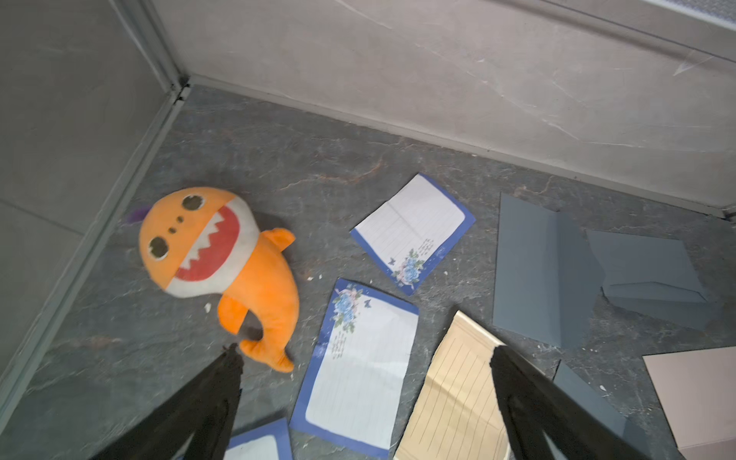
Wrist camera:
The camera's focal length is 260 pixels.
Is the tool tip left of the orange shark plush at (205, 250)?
No

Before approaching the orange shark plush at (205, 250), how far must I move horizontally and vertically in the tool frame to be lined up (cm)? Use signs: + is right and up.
(-17.1, -6.2)

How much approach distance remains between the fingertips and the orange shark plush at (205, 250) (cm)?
16.8

